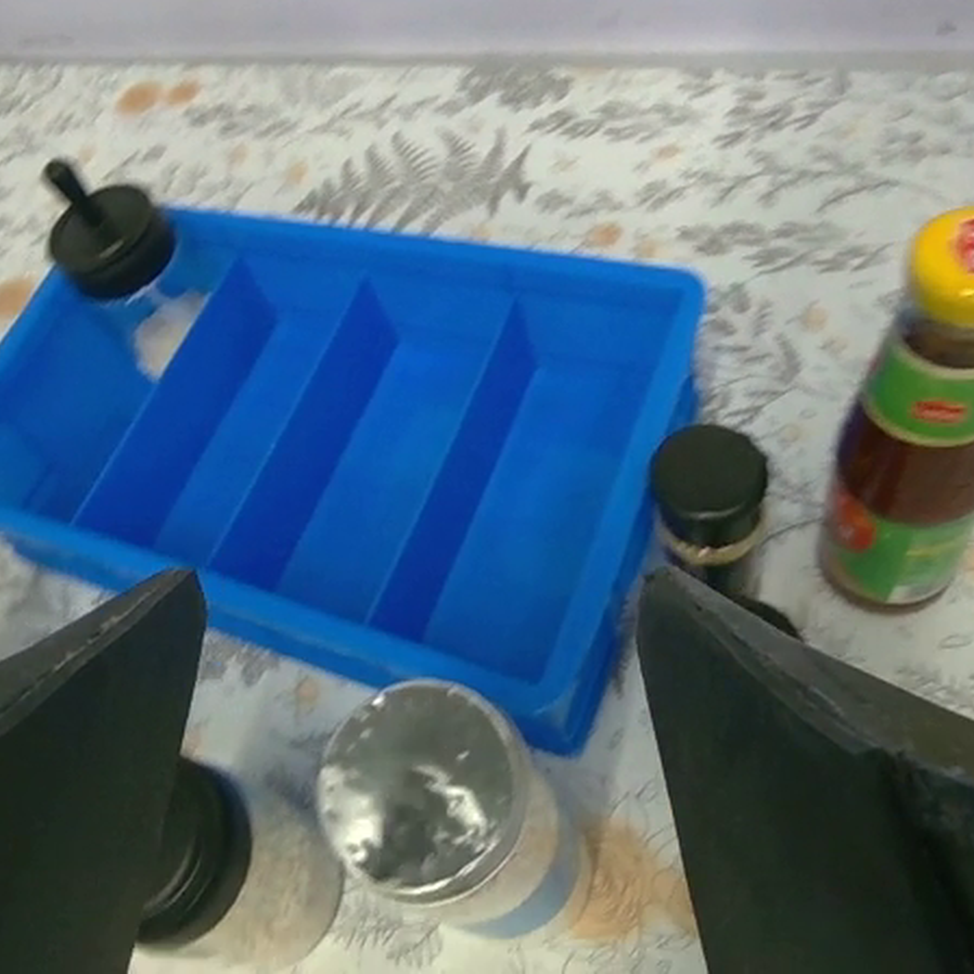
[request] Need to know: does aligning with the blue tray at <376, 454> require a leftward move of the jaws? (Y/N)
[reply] Y
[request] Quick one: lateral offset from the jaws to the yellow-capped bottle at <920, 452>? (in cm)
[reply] From here, 15.5 cm right.
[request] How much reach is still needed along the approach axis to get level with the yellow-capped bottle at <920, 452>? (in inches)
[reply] Estimated 4.2 in.
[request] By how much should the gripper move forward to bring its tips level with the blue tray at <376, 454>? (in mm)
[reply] About 237 mm.
